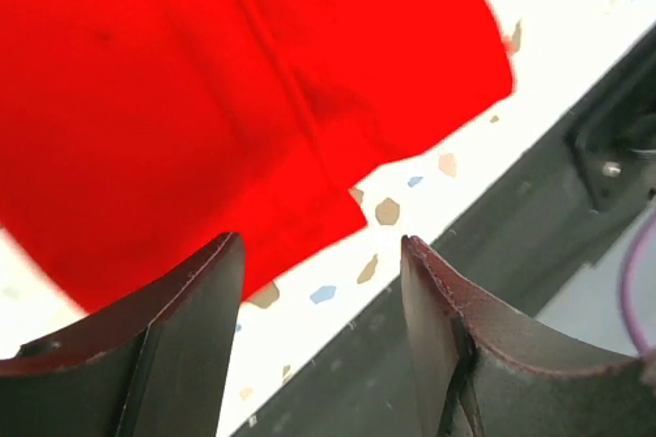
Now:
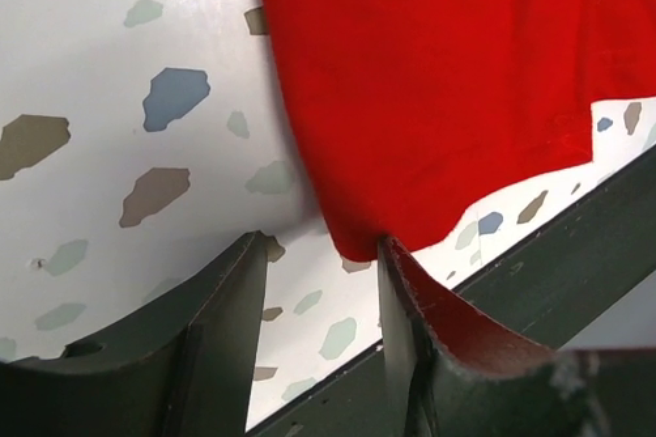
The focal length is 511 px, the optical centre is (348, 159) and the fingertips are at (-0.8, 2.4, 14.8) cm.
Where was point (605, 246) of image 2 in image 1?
[484, 277]
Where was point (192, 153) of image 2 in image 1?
out of view
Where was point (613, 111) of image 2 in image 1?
[418, 169]
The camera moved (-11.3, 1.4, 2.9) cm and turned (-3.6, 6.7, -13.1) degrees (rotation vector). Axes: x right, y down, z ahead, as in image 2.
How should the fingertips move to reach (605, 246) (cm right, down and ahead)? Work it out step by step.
Same point in image 1: (484, 277)
Lens distortion: small
With the camera's turn undone = (484, 277) rotated by (3.6, -6.7, 13.1) degrees = (395, 262)
Shift in x = 395 - 605 = -210 px
Pixels from centre = 395 - 348 = 47 px
Depth = (focal length × move right - pixels from centre × move ahead) / shift = (511 × (-11.3) - 47 × 2.9) / (-210) = (-5774.3 - 136.3) / (-210) = -5910.6 / (-210) = 28.1 cm
Right of the camera ≈ 14.3 cm
Down from the camera ≈ 4.8 cm
From the fingertips = (right, down, depth) - fingertips = (14.3, 4.8, 28.1) - (-0.8, 2.4, 14.8) = (15.1, 2.4, 13.3) cm
Would the fingertips close on that exact spot? no
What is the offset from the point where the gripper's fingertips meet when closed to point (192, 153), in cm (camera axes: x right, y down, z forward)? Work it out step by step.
Same point in image 1: out of view, so can't triangulate
Depth ≈ 12.9 cm
Right of the camera = (x - centre x) × depth / focal length = (192 - 348) × 12.9 / 511 = -3.9 cm
Down from the camera = (y - centre y) × depth / focal length = (153 - 159) × 12.9 / 511 = -0.2 cm
From the fingertips = (right, down, depth) - fingertips = (-3.9, -0.2, 12.9) - (-0.8, 2.4, 14.8) = (-3.1, -2.6, -1.9) cm
Would the fingertips close on that exact spot? no
